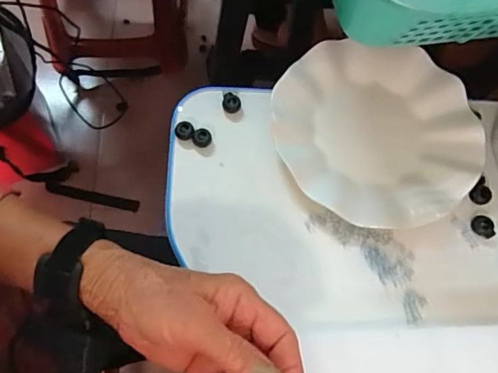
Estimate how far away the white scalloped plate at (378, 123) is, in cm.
43.3
